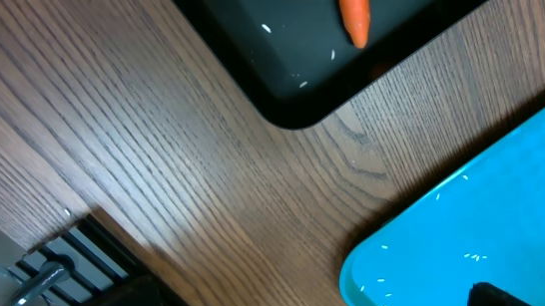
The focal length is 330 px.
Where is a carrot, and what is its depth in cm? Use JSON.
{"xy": [351, 19], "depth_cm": 19.3}
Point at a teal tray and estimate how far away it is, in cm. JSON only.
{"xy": [529, 209], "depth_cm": 28.8}
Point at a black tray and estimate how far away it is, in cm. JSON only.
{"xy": [274, 60], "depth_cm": 20.9}
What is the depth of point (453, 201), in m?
0.27
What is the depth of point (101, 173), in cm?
22.6
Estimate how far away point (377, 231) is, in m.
0.26
